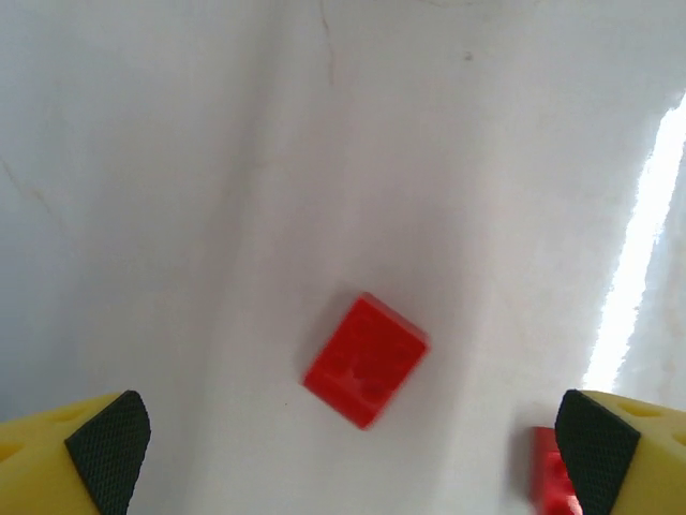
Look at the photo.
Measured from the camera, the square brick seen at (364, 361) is 155mm away.
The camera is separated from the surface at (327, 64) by 173mm.
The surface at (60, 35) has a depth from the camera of 196mm.
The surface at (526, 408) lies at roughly 164mm from the camera.
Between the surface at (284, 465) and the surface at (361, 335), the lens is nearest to the surface at (361, 335).
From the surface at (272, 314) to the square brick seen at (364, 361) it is 48mm.
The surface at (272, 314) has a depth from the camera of 181mm.
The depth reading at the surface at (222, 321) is 186mm.
